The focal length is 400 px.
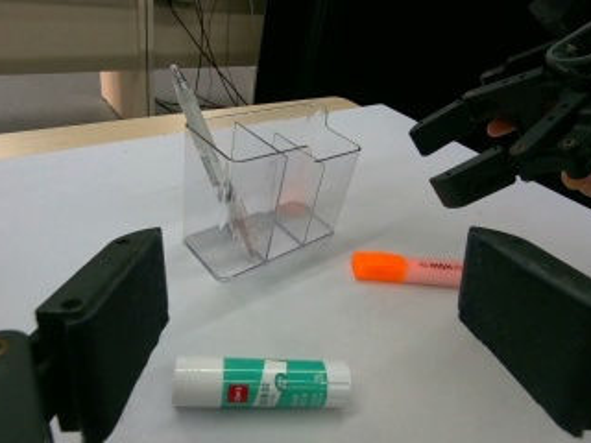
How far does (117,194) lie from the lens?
35.8 cm

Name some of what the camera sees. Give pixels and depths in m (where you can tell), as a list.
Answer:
- clear plastic organizer (276, 198)
- pen (209, 157): 0.255 m
- green-and-white glue stick (261, 383): 0.211 m
- orange highlighter (409, 268): 0.328 m

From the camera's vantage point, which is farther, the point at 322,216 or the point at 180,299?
the point at 322,216

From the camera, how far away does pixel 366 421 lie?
230mm

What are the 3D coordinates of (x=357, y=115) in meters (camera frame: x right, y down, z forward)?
(0.098, -0.169, 0.640)

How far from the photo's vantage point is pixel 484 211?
459 millimetres

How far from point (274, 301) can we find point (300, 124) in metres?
0.150

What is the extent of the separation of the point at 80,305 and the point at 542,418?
0.944 ft

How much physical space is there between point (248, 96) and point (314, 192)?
5.975ft

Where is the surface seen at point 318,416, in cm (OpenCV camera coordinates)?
(1.3, 11.1, 22.7)

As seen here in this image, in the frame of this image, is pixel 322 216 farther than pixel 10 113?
No

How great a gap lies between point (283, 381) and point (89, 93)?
2428mm

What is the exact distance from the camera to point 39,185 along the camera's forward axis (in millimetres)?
348

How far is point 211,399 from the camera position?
20.7cm

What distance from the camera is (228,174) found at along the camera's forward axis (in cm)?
24.3

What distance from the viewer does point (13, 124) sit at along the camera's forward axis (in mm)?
1764

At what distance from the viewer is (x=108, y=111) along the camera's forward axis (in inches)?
80.84

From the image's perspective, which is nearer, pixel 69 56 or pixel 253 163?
pixel 253 163
